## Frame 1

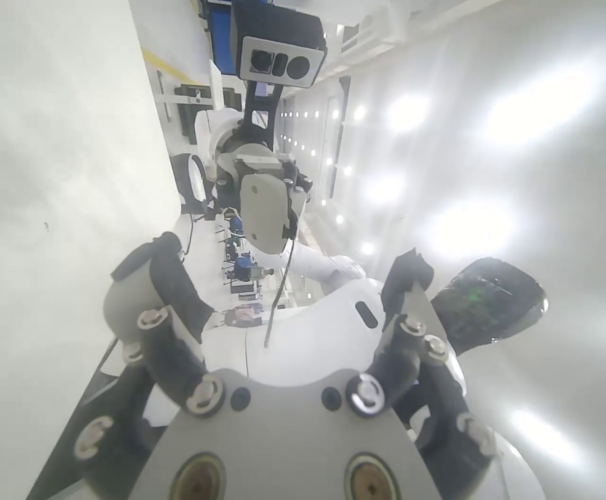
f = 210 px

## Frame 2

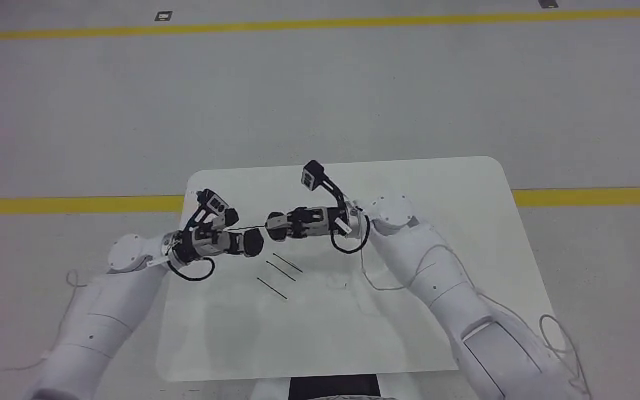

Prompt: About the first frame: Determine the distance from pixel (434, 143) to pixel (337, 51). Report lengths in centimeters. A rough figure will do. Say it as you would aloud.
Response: three hundred fifty-seven centimetres

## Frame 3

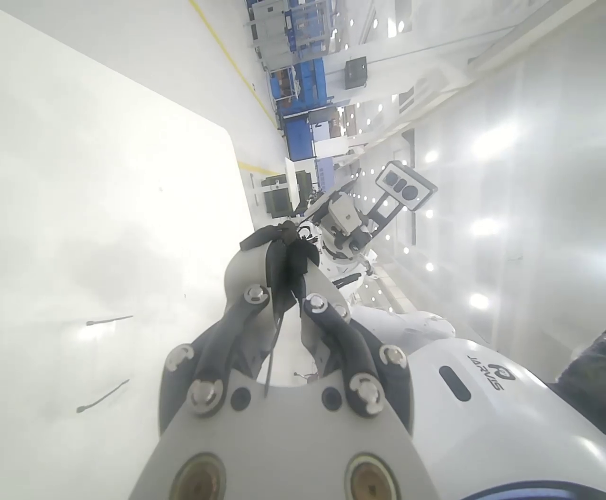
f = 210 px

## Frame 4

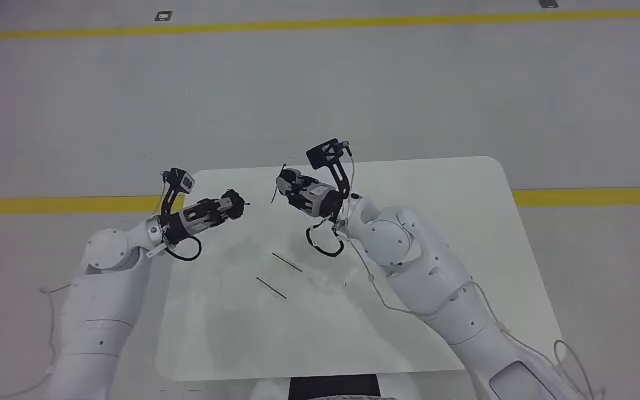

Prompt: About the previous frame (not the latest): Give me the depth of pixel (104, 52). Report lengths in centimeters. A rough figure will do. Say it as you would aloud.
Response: one hundred five centimetres

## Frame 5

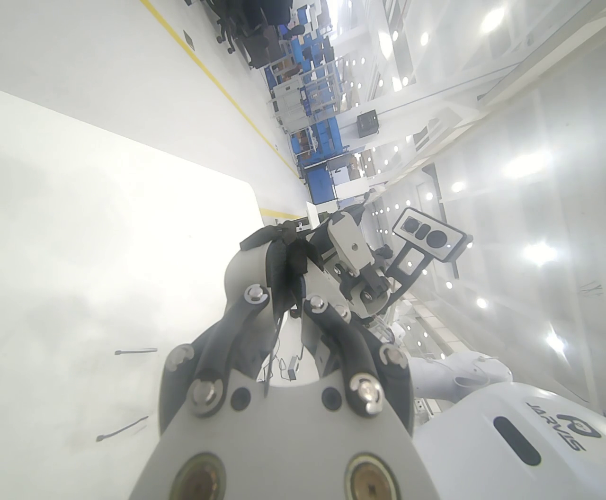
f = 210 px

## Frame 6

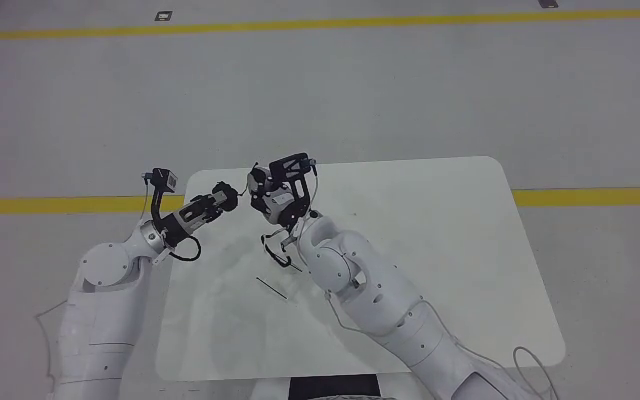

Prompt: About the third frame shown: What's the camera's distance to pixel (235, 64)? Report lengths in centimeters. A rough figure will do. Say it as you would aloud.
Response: two hundred ninety-two centimetres

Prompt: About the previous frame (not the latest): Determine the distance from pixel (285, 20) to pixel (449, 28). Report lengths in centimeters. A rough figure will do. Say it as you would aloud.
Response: three hundred sixty-four centimetres

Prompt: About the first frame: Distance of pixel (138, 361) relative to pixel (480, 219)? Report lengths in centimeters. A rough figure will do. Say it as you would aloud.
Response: four hundred ninety-nine centimetres

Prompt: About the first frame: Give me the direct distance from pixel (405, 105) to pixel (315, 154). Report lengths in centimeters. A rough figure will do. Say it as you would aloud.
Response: three hundred ten centimetres

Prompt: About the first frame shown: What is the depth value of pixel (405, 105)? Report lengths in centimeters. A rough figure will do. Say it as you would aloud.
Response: four hundred fifty centimetres

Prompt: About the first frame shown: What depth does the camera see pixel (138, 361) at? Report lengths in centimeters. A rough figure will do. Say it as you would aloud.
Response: seven centimetres

